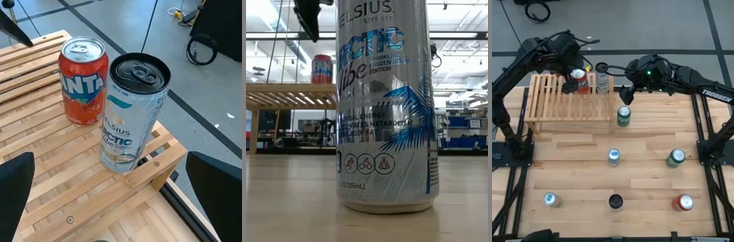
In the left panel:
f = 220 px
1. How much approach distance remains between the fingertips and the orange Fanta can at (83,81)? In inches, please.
approximately 6.8 inches
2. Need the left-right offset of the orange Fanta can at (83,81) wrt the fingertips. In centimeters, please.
left 2.2 centimeters
